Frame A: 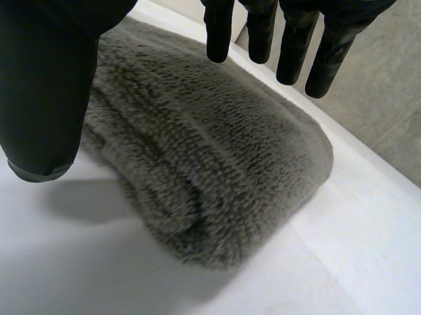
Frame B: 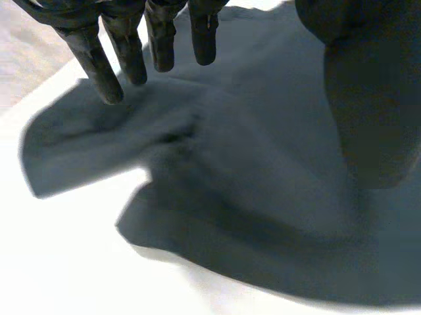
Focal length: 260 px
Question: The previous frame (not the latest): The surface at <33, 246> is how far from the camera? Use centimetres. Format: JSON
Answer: {"value_cm": 10}

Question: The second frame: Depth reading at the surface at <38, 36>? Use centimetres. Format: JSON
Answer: {"value_cm": 63}

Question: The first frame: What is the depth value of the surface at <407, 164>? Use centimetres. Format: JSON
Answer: {"value_cm": 58}

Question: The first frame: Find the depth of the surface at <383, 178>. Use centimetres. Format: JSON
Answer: {"value_cm": 44}

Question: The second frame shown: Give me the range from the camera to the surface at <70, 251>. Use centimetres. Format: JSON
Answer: {"value_cm": 27}

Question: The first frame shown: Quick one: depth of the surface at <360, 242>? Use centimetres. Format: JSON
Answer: {"value_cm": 22}

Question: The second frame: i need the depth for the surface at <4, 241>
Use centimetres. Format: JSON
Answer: {"value_cm": 31}

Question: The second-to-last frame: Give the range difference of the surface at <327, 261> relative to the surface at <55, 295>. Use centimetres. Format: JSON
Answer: {"value_cm": 8}

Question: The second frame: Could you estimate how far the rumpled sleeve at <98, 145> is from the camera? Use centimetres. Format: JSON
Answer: {"value_cm": 35}

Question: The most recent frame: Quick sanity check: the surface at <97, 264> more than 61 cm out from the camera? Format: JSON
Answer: {"value": false}

